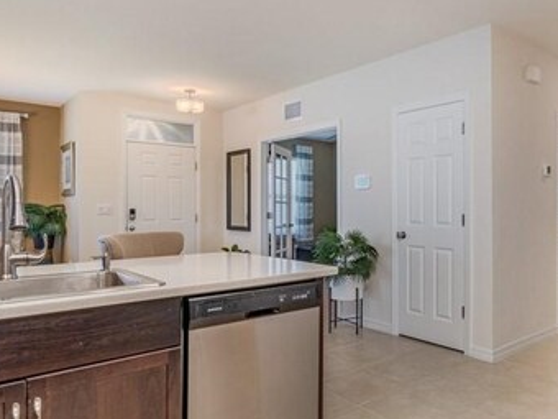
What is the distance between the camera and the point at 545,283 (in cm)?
370

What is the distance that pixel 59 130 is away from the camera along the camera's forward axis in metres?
6.91

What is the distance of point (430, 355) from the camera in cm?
350

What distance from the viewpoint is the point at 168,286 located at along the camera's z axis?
177 cm

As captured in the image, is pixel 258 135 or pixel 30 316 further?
pixel 258 135

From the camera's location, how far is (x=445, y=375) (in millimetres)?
3078

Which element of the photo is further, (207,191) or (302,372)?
(207,191)

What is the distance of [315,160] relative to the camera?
725 centimetres

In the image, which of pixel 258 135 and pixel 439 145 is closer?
pixel 439 145

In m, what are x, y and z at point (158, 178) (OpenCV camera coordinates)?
(-1.53, -0.42, 6.43)

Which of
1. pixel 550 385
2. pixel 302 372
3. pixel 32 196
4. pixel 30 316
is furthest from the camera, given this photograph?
pixel 32 196

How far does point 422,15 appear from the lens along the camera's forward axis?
3.19m

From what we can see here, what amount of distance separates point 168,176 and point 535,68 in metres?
4.71

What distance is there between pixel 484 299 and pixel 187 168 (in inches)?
178

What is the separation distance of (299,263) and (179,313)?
0.70 m

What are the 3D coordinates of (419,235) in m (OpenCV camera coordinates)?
(1.25, 0.23, 3.90)

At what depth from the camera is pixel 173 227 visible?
6.59 metres

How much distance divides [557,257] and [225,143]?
4.68 m

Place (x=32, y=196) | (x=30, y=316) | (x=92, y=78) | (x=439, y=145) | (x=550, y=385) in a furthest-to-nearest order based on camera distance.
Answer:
(x=32, y=196), (x=92, y=78), (x=439, y=145), (x=550, y=385), (x=30, y=316)

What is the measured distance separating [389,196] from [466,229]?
90 cm

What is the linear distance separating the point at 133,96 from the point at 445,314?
15.3 ft

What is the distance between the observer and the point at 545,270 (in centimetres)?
370

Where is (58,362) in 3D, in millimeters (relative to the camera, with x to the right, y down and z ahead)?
(-679, 482, 1607)
